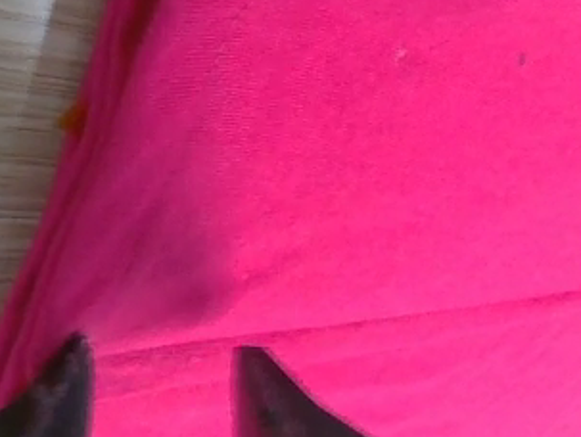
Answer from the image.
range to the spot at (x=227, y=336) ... 17 centimetres
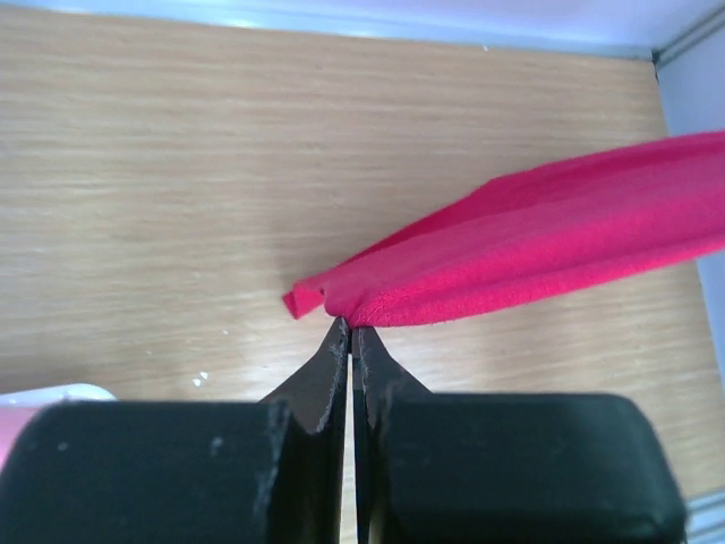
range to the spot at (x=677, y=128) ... 78 centimetres
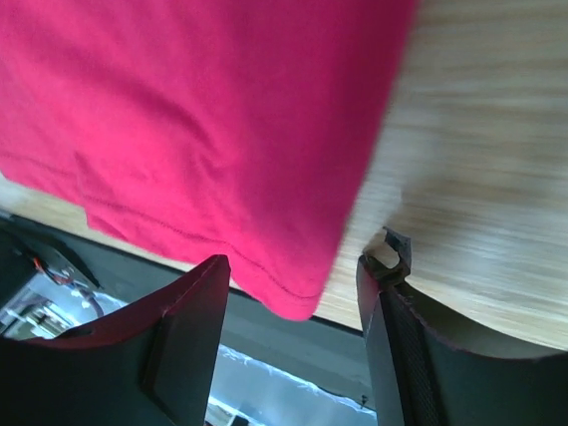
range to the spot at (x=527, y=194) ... 9 centimetres
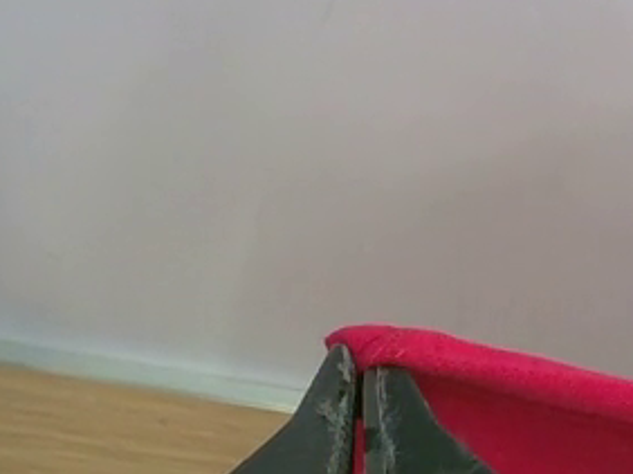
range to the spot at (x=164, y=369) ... 83 centimetres
